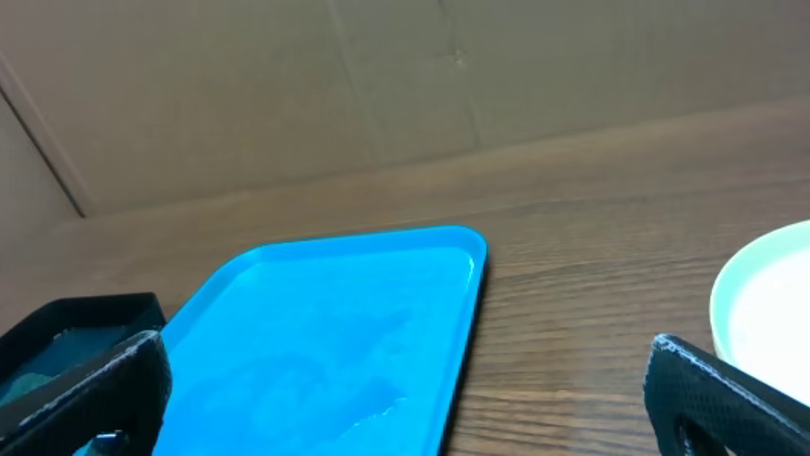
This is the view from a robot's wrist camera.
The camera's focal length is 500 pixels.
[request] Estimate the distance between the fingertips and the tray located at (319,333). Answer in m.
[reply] 0.334
